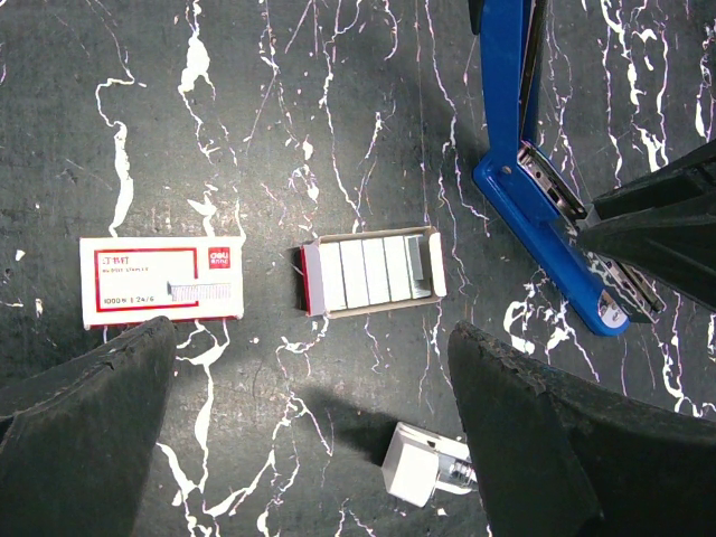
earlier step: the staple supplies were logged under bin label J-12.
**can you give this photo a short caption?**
a robot gripper works with a stapler above a dark marbled surface with staples and a small gadget on it.

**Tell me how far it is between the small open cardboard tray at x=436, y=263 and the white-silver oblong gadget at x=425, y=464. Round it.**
Approximately 11 cm.

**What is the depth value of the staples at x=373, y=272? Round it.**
Approximately 26 cm.

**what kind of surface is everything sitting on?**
a black surface with white marble-like veins

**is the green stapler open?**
the stapler is actually blue, not green, and it is open.

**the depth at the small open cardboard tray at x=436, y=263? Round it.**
Approximately 27 cm.

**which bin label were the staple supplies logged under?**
bin label J-12

